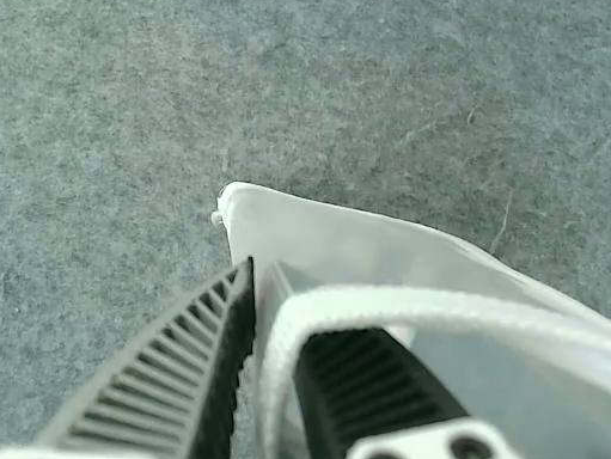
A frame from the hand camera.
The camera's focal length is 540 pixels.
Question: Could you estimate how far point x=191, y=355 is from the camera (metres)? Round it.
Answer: 0.11 m.

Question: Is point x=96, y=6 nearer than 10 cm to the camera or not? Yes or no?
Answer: No.

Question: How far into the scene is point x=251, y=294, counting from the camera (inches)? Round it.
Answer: 5 in.

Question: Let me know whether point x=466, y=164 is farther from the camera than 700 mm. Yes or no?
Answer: No.

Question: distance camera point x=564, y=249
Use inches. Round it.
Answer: 12 in.

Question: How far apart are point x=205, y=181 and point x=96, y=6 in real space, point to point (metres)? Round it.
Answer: 0.12 m.

